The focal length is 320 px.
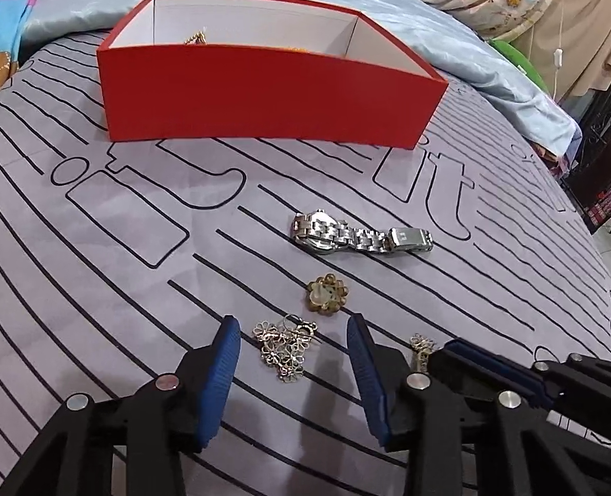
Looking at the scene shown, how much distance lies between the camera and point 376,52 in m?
0.27

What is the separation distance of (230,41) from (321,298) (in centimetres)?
29.6

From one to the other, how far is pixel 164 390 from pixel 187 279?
0.07 meters

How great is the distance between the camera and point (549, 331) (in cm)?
17.4

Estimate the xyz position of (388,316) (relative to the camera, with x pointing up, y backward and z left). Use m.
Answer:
(-0.034, -0.152, -0.042)

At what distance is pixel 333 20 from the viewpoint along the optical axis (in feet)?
0.94

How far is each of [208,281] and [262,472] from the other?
0.286 ft

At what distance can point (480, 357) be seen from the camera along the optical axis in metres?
0.12

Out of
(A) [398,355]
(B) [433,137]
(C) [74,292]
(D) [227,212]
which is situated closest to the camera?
(A) [398,355]

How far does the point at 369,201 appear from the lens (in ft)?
0.63

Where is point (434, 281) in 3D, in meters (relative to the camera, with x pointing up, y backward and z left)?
(-0.019, -0.172, -0.075)

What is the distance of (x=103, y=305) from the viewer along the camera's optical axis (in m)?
0.12

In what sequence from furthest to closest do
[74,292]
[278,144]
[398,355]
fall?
[278,144] > [74,292] > [398,355]

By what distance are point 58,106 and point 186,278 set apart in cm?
19.4

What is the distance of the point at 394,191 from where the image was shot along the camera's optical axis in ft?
0.67

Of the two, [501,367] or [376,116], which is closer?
[501,367]

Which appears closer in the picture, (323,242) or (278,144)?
(323,242)

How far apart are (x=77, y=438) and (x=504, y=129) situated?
0.48m

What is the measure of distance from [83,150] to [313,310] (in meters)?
0.17

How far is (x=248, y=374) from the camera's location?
0.396 feet

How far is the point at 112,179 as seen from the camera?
153 millimetres

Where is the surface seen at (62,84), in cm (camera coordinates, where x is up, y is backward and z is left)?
(14.7, -19.1, 21.7)

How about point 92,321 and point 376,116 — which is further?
point 376,116
